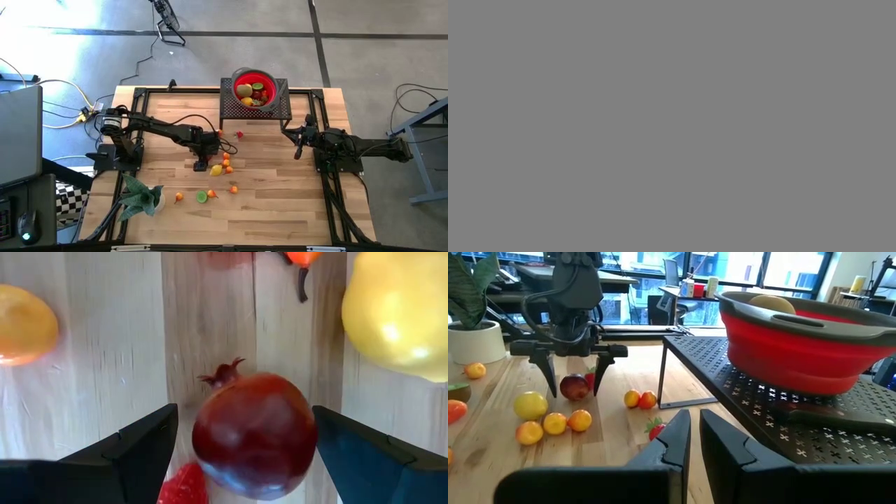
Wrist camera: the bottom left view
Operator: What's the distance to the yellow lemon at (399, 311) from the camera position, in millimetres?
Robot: about 77 millimetres
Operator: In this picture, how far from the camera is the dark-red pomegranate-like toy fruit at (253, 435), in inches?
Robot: about 2.9 inches
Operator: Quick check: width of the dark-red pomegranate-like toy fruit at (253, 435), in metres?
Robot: about 0.045 metres
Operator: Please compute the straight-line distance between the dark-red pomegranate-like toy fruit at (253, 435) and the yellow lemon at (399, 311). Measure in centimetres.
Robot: about 6.6 centimetres
